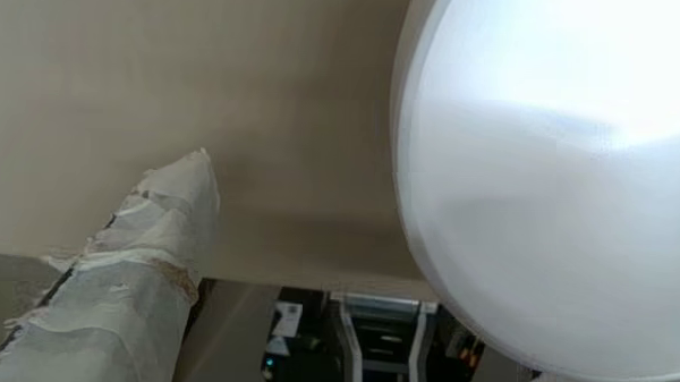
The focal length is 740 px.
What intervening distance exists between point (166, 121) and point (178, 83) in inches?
0.41

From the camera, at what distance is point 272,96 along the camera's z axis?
18.3cm

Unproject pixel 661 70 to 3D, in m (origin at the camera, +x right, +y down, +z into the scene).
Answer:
(0.074, -0.028, 0.164)

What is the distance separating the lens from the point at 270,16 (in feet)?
0.569

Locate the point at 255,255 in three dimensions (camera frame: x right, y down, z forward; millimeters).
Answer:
(-22, 18, 201)

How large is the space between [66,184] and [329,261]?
0.069m

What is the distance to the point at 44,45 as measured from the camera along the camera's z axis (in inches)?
6.77

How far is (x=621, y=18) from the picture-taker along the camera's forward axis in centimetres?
15.7

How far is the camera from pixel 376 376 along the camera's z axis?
1.053 meters

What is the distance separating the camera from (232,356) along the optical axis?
3.436 feet

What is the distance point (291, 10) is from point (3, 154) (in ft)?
0.249

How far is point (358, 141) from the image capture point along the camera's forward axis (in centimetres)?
18.9

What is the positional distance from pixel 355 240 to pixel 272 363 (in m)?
0.936

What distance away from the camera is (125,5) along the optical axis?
169mm

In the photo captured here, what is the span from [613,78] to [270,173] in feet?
0.285

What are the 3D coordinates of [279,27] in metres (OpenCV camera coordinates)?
(-0.013, -0.037, 0.175)

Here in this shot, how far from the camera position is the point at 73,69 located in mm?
175
